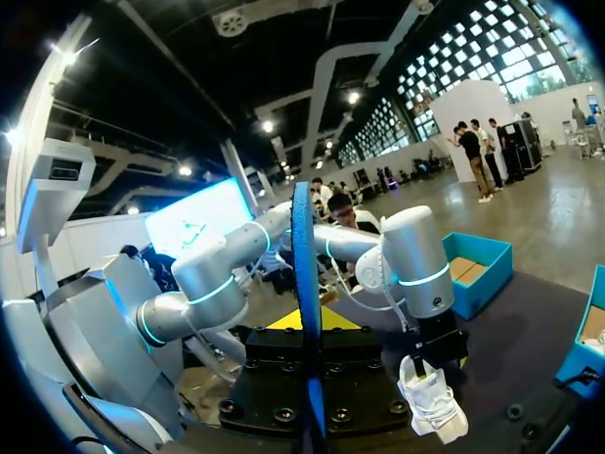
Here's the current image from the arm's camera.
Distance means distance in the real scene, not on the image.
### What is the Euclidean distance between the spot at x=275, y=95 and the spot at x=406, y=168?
Estimated: 16.6 ft.

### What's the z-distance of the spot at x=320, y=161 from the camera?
Approximately 22.5 ft.

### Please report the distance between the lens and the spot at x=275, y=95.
Estimated at 15.4 ft.

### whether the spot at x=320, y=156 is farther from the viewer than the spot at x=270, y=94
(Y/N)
Y

